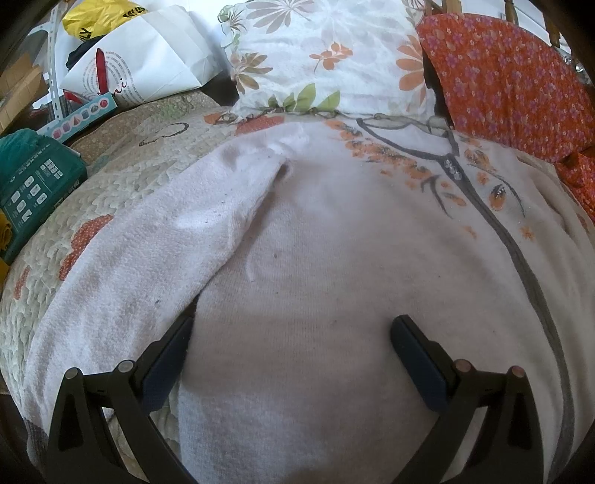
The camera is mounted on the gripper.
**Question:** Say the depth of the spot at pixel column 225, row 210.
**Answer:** 0.162 m

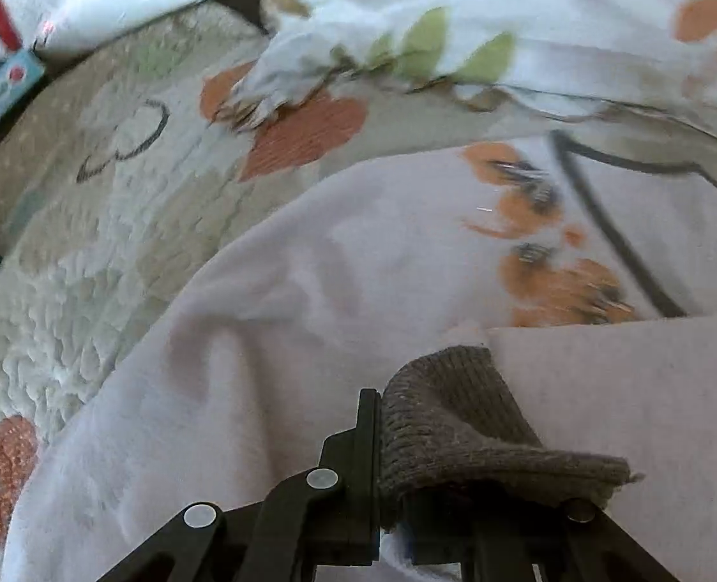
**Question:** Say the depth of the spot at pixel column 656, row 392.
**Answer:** 0.120 m

